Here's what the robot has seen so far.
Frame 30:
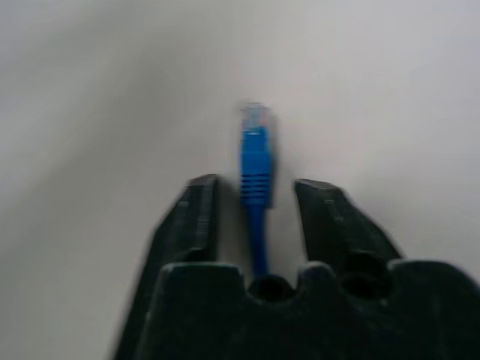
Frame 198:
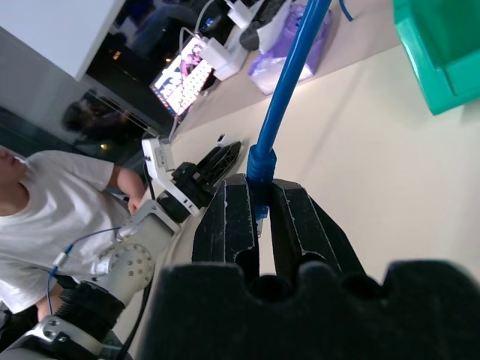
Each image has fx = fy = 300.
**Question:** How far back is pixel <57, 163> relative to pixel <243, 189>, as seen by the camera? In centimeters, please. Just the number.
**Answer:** 80.5

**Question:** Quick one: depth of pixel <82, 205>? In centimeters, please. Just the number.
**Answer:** 88.8

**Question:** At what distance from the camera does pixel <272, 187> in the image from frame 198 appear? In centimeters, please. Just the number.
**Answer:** 9.7

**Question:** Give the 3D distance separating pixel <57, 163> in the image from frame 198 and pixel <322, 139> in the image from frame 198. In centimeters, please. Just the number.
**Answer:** 86.1

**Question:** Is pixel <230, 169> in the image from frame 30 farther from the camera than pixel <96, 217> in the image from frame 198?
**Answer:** Nope

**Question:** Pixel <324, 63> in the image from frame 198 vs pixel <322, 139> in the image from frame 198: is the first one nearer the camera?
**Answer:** Nope

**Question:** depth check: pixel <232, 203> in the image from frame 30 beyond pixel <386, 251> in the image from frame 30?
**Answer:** Yep

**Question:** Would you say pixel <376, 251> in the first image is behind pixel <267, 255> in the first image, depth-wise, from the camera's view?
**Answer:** Nope

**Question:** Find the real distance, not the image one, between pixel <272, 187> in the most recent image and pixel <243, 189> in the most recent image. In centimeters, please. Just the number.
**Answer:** 1.5

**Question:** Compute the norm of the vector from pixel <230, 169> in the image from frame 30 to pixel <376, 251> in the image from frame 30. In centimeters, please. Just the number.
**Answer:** 5.6

